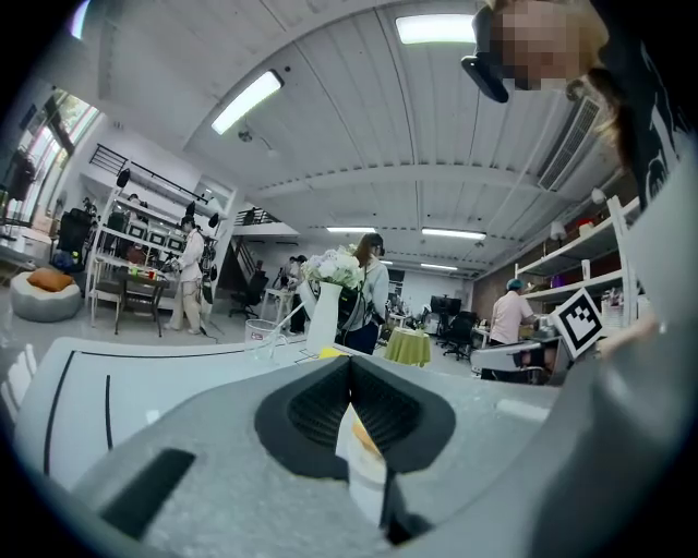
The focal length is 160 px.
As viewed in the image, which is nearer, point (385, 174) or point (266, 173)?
point (385, 174)

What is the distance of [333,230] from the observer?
12.728 ft

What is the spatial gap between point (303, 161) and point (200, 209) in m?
2.01

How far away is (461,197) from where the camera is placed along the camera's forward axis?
7.540 ft

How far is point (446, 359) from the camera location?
10.725 ft

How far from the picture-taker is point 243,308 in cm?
357.8

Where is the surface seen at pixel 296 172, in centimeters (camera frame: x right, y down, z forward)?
(-96.2, -188.9, 265.4)

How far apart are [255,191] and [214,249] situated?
169.6 centimetres

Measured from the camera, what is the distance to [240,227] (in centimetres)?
501.4

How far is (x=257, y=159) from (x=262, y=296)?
9.940 feet

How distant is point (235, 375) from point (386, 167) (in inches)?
107.39

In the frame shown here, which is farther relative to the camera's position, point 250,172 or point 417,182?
point 250,172

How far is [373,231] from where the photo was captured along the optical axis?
358.1 cm

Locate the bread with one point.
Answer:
(366, 452)

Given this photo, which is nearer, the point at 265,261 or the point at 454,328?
the point at 454,328

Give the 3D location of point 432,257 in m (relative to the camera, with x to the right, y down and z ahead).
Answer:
(2.676, -0.573, 4.913)

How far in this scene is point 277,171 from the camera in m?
2.67

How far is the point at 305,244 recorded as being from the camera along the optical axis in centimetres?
496.2
